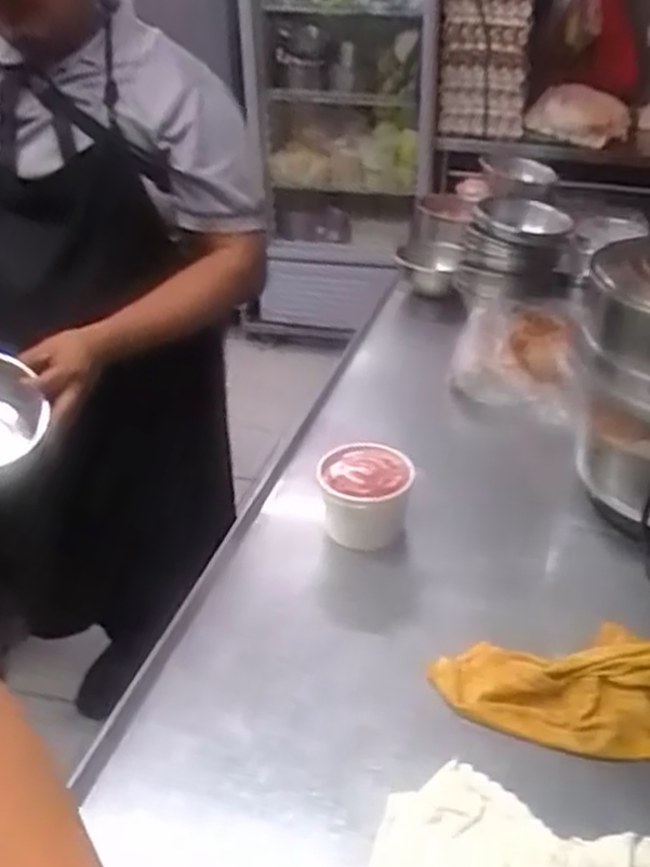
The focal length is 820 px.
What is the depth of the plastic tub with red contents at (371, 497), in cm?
93.2
